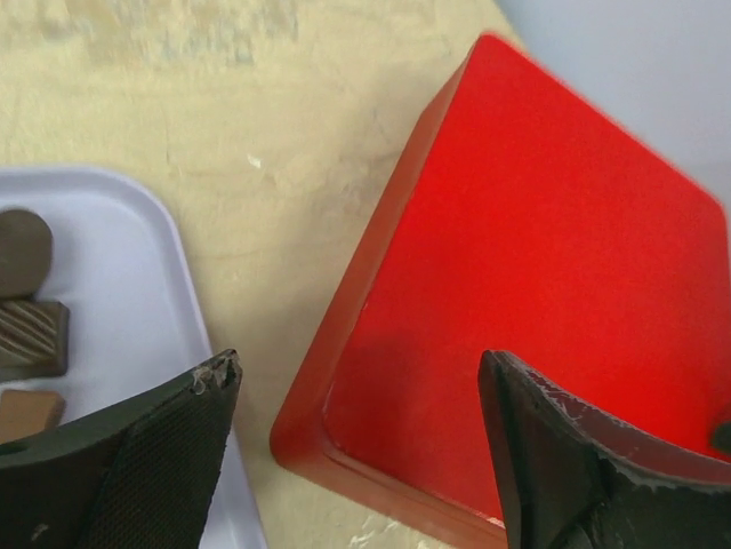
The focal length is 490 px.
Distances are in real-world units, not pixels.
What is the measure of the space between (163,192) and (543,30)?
388 mm

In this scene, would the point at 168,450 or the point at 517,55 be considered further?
the point at 517,55

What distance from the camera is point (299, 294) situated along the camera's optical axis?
0.24 metres

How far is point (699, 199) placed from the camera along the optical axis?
28.8 cm

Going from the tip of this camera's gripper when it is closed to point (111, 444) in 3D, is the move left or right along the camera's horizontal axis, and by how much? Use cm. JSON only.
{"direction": "left", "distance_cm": 4.3}

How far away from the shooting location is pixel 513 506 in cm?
11.7

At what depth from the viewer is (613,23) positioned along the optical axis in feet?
1.30

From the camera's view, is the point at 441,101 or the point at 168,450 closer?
the point at 168,450

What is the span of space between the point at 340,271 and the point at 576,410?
167mm

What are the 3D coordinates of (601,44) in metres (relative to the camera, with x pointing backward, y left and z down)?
(-0.410, -0.204, -0.199)

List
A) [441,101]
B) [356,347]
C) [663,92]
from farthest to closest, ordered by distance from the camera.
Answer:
[663,92] > [441,101] > [356,347]

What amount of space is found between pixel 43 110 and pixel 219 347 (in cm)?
12.8

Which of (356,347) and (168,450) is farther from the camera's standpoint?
(356,347)

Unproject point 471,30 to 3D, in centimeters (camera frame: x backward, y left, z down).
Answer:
(-39.2, -8.6, -19.7)

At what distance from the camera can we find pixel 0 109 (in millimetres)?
213

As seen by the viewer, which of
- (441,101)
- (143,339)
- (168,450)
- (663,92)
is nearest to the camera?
(168,450)

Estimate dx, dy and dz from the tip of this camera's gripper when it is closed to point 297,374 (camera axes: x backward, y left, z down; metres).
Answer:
(-0.073, 0.032, 0.018)

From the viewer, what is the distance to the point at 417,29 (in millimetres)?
361

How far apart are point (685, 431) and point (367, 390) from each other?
0.15 metres

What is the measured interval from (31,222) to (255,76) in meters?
0.14

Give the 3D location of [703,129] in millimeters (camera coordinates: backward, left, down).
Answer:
(-370, -267, -114)

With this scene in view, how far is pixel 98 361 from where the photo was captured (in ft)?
0.62

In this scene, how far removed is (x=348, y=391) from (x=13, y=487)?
10.5 cm

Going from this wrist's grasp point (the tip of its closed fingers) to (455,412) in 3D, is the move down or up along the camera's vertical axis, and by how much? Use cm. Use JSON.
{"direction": "down", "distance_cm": 2.2}

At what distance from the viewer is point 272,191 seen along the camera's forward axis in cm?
25.4

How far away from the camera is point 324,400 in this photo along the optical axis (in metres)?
0.16

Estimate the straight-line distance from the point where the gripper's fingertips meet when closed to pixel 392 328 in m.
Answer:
0.03
